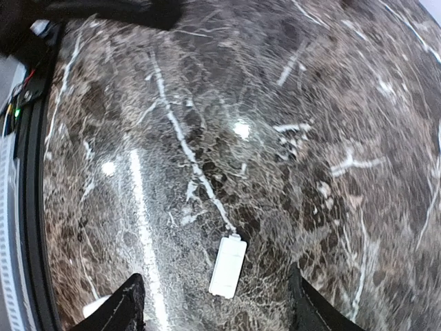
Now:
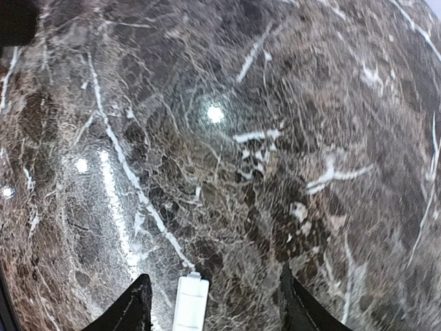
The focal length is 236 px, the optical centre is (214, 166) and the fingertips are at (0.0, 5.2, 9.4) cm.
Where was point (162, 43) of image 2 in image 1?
[217, 50]
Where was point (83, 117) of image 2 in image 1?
[146, 102]
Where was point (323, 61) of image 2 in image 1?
[346, 73]
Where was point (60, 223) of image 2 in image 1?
[116, 188]
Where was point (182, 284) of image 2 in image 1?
[224, 244]
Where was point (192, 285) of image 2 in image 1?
[232, 245]
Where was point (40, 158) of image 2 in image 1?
[102, 134]
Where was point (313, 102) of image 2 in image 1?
[337, 105]
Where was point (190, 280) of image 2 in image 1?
[230, 241]
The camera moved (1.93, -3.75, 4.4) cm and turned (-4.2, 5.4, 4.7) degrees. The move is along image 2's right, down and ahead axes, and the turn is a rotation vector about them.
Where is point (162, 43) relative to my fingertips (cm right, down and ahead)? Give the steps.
Same point in image 1: (217, 50)
Lens distortion: too large to triangulate
Estimated depth ≈ 21.5 cm
Right of the camera ≈ -5.3 cm
Down from the camera ≈ -12.5 cm
Offset = (right, down, depth) - fingertips = (-5.3, -12.5, 21.5) - (0.0, 5.2, 9.4) = (-5.3, -17.7, 12.1) cm
Between the fingers? no
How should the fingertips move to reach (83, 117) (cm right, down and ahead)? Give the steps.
Same point in image 1: (146, 102)
Lens distortion: too large to triangulate
Estimated depth ≈ 20.6 cm
Right of the camera ≈ -13.0 cm
Down from the camera ≈ -4.8 cm
Offset = (right, down, depth) - fingertips = (-13.0, -4.8, 20.6) - (0.0, 5.2, 9.4) = (-13.0, -10.0, 11.2) cm
Between the fingers? no
